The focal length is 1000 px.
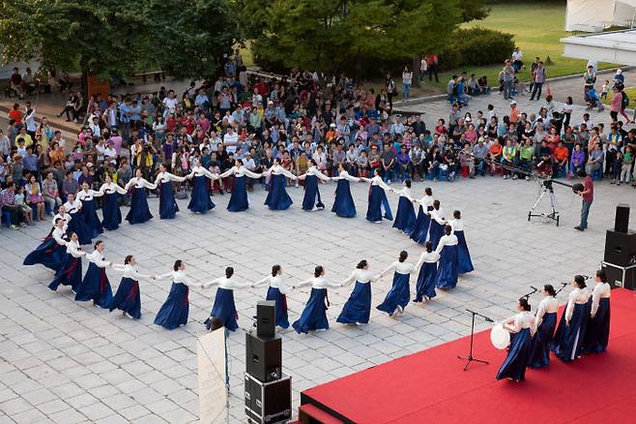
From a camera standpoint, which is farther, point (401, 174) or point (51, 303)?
point (401, 174)

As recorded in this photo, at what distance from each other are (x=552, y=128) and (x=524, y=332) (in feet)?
43.6

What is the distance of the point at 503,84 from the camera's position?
111 feet

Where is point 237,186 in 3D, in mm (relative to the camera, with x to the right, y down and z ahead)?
(-1744, -553, 21641)

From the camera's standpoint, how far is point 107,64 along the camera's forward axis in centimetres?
2703

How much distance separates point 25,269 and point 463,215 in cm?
928

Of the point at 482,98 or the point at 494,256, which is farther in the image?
the point at 482,98

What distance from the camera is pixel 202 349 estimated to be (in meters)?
12.1

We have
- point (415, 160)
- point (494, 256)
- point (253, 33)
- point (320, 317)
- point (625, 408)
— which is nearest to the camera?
point (625, 408)

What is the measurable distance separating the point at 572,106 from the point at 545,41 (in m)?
15.2

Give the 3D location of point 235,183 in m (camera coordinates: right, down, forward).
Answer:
(-1.79, -0.62, 21.67)

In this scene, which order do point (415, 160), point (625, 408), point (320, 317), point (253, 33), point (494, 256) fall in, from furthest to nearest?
point (253, 33)
point (415, 160)
point (494, 256)
point (320, 317)
point (625, 408)

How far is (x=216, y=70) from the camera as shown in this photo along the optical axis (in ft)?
95.8

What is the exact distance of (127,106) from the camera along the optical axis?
25.8 metres

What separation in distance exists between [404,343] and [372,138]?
1033cm

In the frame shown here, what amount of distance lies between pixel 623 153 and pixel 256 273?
11.3 m

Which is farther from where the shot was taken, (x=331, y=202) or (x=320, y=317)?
(x=331, y=202)

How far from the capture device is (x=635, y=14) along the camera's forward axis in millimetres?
27797

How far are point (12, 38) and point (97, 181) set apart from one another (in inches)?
267

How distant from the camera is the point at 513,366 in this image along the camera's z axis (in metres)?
12.9

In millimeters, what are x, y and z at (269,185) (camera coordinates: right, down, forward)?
(-1122, -611, 23031)

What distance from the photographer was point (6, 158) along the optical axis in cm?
2161

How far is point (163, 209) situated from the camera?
2117 centimetres
